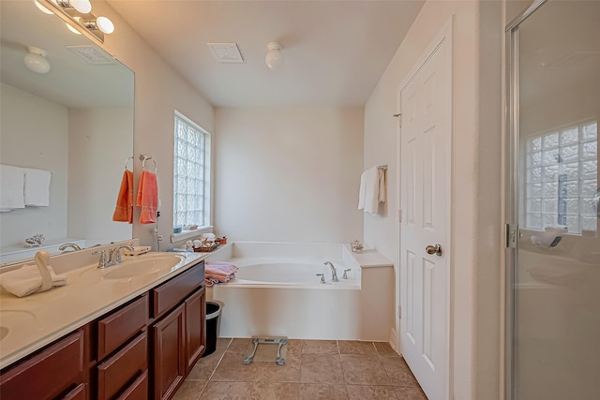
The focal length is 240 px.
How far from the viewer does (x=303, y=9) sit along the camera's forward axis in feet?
5.26

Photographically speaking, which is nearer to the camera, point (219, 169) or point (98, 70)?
point (98, 70)

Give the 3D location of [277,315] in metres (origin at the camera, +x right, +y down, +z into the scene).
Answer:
(-0.21, 1.06, 2.17)

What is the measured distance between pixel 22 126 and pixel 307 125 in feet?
9.07

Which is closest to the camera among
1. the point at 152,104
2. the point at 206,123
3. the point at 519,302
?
the point at 519,302

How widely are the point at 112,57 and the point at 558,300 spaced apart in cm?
286

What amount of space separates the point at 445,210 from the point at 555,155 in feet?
1.62

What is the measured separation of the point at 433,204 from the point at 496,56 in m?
0.76

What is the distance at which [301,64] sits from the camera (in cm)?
224

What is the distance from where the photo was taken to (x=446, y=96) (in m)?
1.25

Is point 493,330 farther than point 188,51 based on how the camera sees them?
No

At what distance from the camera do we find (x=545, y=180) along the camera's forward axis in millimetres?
1078

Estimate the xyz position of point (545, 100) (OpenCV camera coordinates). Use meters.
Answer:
(1.12, -0.45, 1.07)

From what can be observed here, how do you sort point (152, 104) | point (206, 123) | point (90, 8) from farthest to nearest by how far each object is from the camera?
point (206, 123) → point (152, 104) → point (90, 8)

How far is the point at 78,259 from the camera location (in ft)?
4.50

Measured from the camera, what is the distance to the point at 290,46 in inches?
78.1

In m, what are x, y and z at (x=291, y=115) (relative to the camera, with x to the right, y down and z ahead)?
(-0.13, -1.21, 3.37)

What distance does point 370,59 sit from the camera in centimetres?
219

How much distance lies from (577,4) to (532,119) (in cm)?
50

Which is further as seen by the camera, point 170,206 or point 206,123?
point 206,123

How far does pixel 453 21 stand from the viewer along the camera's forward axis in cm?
121

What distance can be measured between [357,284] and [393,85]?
6.12 feet

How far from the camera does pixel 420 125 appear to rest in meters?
1.57
